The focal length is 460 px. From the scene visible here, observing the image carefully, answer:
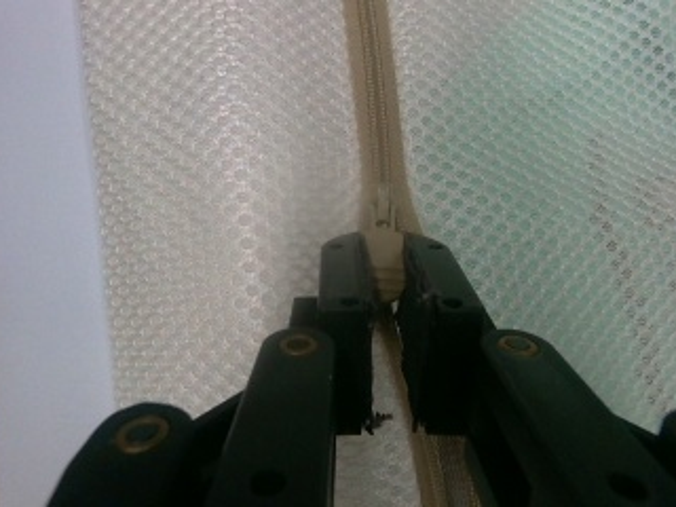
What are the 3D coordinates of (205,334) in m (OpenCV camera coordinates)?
(-0.037, 0.023, 0.129)

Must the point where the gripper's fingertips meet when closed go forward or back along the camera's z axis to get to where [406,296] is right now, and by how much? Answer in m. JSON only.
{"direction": "back", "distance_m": 0.021}

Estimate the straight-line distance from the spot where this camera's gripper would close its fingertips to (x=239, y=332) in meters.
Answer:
0.042

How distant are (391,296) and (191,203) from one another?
0.067 meters

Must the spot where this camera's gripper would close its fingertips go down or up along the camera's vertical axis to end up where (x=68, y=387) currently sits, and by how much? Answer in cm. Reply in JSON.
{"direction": "down", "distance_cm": 3.2}

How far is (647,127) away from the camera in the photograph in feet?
0.470

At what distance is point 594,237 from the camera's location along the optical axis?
0.455ft

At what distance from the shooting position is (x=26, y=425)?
0.129 meters

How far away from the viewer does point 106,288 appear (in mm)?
131

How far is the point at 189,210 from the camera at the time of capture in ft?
0.430

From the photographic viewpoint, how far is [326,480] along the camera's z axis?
48 mm

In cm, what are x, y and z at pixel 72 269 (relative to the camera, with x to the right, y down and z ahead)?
(-7.6, 0.5, 13.0)

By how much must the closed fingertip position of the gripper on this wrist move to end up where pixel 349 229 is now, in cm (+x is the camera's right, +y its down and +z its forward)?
(-0.5, -1.3, 1.0)

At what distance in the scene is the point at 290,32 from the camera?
0.451 feet

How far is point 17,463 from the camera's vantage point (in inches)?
5.09

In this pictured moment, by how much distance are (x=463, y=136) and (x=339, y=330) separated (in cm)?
8.7

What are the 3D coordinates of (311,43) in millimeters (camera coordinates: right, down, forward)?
(-8, -62, 135)

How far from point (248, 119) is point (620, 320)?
12.6 cm

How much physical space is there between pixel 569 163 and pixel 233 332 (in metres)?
0.112

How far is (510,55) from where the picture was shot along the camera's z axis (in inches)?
5.55

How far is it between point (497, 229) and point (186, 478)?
0.110m

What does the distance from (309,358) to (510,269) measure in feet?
0.291
